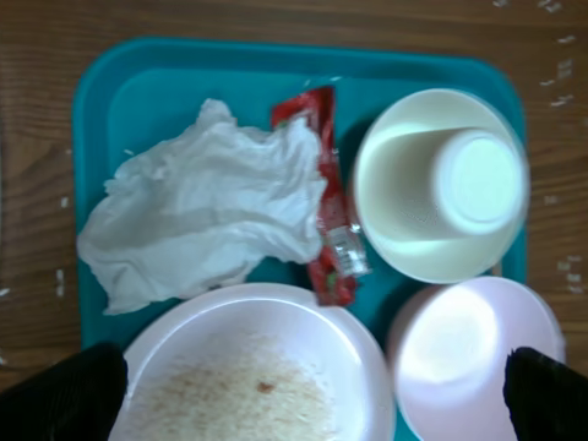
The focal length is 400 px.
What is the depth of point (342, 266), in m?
0.24
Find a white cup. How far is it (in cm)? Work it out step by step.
Location: (451, 185)
Opposite edges: (377, 189), (525, 179)
Size in pixels = sqrt((525 - 377)**2 + (189 - 179)**2) = 148 px
Actual size ~ 7.9 cm
Depth = focal length * actual size / size in pixels = 400 * 7.9 / 148 = 21.4 cm
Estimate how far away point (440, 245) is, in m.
0.25
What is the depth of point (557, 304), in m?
0.33
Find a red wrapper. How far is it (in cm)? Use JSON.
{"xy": [338, 265], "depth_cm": 24.3}
